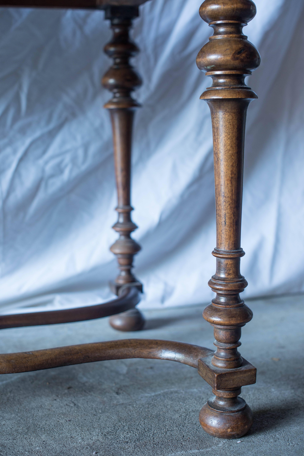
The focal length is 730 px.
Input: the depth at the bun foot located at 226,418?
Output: 36.9 in
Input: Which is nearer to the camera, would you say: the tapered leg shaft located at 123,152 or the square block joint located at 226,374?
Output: The square block joint
